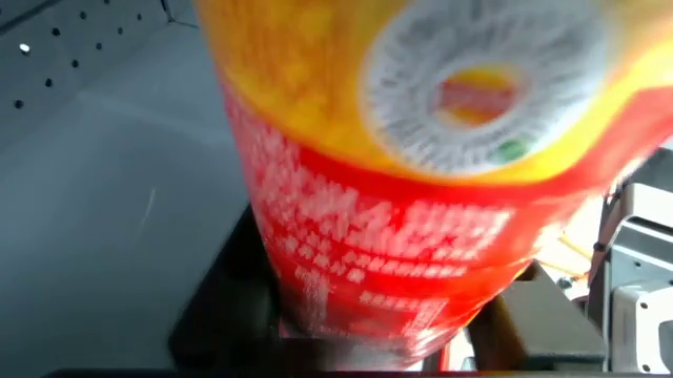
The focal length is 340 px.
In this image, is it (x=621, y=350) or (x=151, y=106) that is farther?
(x=621, y=350)

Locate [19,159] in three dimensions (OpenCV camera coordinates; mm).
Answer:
(-168, -18, 180)

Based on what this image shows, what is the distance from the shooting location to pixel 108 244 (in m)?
0.164

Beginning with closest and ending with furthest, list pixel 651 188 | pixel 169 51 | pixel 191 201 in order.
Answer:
pixel 191 201, pixel 169 51, pixel 651 188

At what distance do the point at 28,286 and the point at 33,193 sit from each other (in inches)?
2.02

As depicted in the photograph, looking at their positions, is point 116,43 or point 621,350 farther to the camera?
point 621,350

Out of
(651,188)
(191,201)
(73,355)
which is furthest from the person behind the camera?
(651,188)

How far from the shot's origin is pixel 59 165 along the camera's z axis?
183 millimetres

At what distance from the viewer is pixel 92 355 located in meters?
0.138

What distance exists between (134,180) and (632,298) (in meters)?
0.430

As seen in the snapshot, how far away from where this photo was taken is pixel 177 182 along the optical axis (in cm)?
18.9

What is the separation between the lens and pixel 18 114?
18.0 centimetres

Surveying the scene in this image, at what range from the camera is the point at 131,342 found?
14.3 centimetres

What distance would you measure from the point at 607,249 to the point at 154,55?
47.5 centimetres

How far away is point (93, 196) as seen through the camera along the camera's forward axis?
176 mm

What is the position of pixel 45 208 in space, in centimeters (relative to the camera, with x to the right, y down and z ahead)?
(-14.5, 0.8, 16.9)

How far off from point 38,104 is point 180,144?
76 mm

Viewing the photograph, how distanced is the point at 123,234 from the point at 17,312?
48mm

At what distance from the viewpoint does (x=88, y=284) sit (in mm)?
152

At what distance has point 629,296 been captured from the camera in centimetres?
32.9

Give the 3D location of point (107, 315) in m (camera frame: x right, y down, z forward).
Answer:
(-0.099, 0.053, 0.147)

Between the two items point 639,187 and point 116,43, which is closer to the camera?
point 116,43
